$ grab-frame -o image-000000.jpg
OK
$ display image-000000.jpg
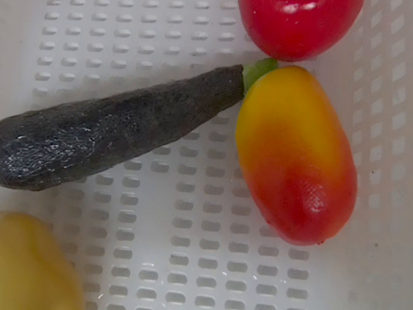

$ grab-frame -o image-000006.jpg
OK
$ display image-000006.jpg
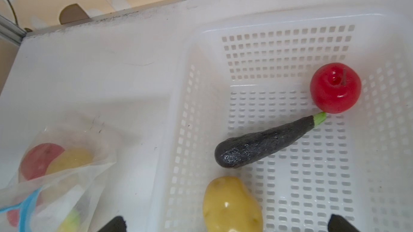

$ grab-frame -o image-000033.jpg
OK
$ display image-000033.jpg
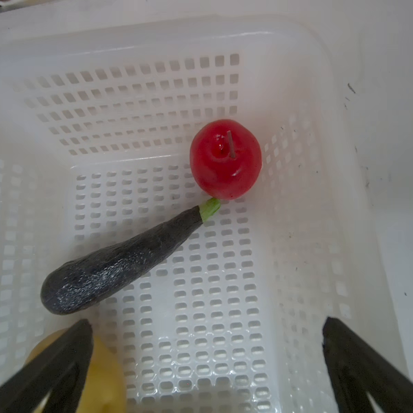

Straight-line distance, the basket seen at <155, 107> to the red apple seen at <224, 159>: 70 mm.
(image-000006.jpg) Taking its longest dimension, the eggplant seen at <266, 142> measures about 137 mm.
